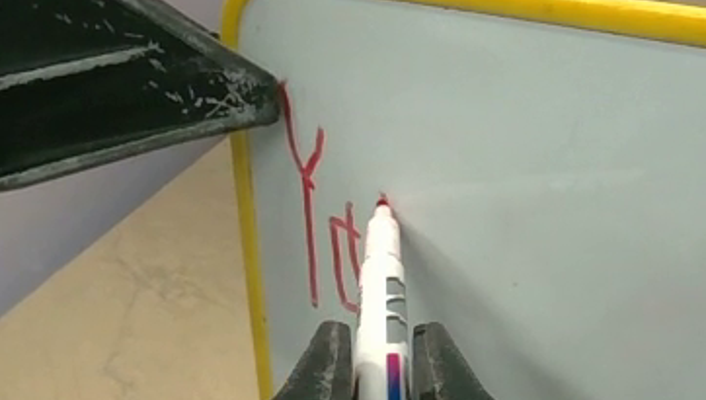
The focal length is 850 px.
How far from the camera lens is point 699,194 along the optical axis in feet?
0.526

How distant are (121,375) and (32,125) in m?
0.328

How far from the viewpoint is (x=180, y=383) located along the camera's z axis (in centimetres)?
49.1

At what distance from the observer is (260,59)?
9.23 inches

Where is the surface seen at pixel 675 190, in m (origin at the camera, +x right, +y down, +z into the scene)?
(0.063, -0.002, 0.163)

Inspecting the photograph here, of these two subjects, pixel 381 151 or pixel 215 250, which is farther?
pixel 215 250

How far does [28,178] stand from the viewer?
0.677 ft

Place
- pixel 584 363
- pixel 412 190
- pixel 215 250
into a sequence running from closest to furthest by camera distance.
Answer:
pixel 584 363 → pixel 412 190 → pixel 215 250

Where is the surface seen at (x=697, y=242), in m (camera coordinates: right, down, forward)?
(0.068, 0.008, 0.163)

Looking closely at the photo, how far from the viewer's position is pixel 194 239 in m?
0.579

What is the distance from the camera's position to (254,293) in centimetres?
27.1

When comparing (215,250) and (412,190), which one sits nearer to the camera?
(412,190)

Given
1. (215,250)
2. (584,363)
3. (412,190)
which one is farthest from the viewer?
(215,250)

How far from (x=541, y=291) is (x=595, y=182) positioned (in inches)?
1.24

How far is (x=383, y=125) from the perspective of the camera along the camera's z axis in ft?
0.692

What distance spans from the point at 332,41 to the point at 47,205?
0.449 meters

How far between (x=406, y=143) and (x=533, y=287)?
0.153 feet

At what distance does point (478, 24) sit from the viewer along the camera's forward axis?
0.604 feet

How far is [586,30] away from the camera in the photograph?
0.551 ft

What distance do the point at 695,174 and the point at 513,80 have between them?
0.043m

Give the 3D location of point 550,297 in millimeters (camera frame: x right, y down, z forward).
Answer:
(45, 22, 191)
